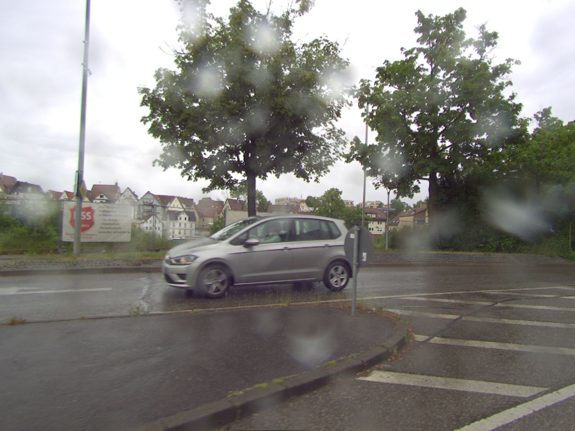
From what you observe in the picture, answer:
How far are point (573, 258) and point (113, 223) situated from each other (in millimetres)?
20086

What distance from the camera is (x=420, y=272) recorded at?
10.4 meters

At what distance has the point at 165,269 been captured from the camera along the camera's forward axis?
933cm

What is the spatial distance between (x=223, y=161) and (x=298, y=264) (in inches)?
240

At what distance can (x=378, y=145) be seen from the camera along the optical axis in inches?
699

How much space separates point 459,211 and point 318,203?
6363 cm

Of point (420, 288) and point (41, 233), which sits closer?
point (420, 288)

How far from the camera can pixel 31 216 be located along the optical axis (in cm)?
1331

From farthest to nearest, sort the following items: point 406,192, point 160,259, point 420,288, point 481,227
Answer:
point 406,192, point 481,227, point 160,259, point 420,288

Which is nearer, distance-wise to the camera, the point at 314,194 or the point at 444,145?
the point at 444,145

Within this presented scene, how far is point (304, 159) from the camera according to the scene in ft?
42.0

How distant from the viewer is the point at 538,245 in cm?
1675

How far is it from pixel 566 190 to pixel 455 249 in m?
6.33

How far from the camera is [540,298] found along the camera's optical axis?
7539mm

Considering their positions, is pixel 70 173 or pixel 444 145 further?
pixel 444 145

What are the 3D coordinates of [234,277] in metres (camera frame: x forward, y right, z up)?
(6.65, -1.01, -1.12)

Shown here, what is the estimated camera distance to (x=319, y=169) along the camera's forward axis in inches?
473

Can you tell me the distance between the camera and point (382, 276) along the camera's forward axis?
8.64m

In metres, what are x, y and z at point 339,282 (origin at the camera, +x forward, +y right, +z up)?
(8.10, 1.17, -1.46)

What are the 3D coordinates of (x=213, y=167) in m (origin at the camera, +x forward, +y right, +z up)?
(11.44, -2.42, 1.48)

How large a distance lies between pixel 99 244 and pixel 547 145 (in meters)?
22.7

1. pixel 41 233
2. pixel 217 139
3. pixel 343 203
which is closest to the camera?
pixel 217 139

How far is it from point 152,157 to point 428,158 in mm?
11738
